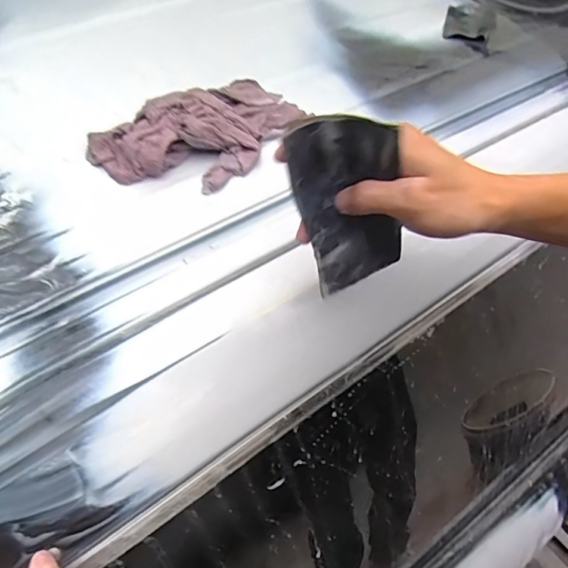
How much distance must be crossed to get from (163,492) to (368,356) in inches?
8.44

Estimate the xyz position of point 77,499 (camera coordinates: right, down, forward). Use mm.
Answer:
(-149, 156, 308)

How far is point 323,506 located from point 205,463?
6.31 inches

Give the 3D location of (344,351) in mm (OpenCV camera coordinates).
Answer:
(56, 63, 398)

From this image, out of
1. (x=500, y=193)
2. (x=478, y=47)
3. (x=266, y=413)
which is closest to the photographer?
(x=500, y=193)

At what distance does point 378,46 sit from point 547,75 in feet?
0.824

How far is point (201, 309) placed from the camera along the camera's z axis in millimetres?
375

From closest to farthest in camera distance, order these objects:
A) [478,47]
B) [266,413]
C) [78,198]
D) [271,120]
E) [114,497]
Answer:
[114,497], [266,413], [78,198], [271,120], [478,47]

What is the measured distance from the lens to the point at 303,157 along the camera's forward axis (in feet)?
0.935

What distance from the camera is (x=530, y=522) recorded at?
73.1 cm

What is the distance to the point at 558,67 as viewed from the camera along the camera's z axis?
65.9 centimetres

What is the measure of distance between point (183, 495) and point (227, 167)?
320 mm

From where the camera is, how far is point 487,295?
0.493m

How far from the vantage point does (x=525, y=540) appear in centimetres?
72.4

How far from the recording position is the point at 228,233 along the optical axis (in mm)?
437

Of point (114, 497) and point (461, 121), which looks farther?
point (461, 121)

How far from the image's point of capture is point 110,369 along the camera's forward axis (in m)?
0.336

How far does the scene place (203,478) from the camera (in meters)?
0.349

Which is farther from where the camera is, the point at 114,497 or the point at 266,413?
the point at 266,413

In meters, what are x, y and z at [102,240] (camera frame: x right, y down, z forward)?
(-0.173, -0.041, 0.418)

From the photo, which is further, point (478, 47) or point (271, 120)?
point (478, 47)

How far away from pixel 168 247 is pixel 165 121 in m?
0.155

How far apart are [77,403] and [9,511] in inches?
3.18
